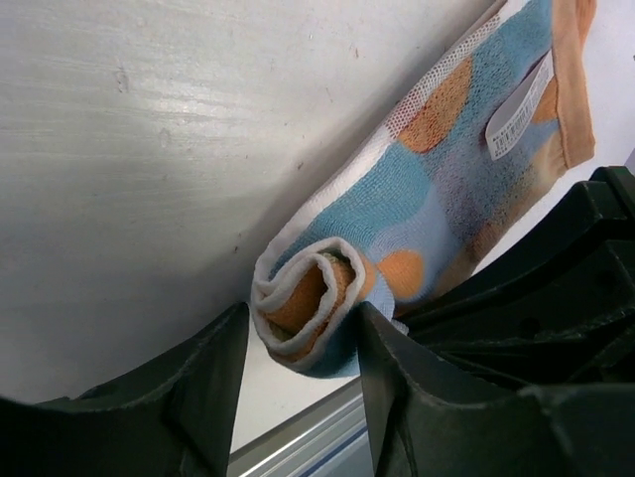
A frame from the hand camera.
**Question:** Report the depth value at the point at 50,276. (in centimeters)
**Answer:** around 9.4 cm

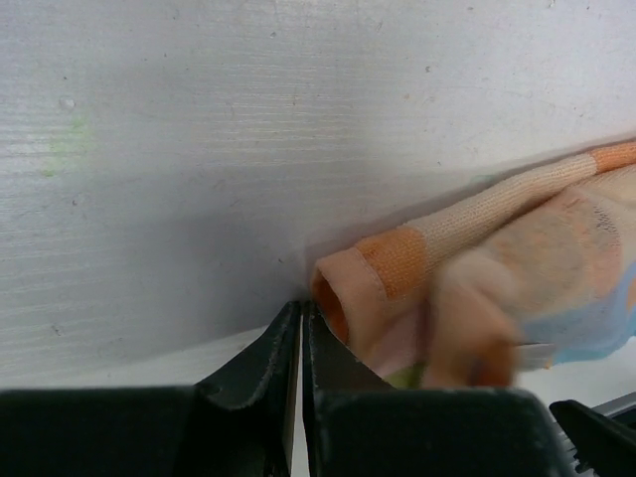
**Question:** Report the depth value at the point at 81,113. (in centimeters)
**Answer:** around 9.2 cm

